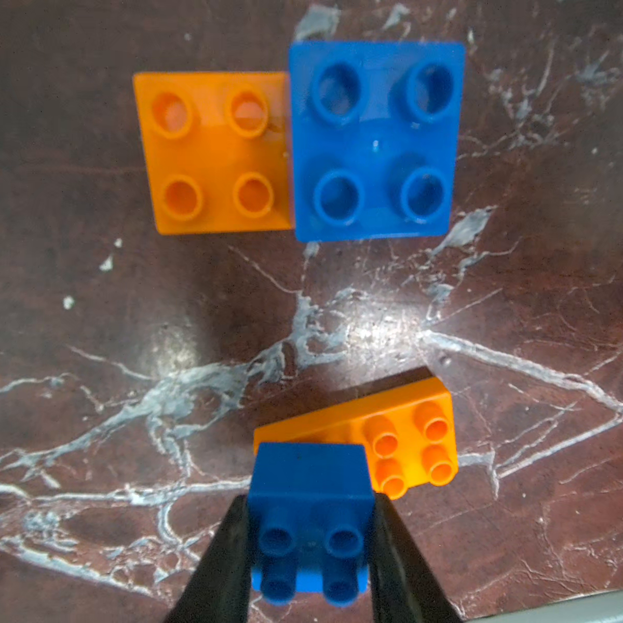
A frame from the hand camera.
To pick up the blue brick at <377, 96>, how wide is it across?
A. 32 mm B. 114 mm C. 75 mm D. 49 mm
A
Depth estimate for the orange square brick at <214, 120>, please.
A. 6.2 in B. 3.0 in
B
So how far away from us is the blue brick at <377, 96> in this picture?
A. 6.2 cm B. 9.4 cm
A
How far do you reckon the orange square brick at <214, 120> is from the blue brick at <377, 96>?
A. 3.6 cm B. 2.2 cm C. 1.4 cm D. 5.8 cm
A
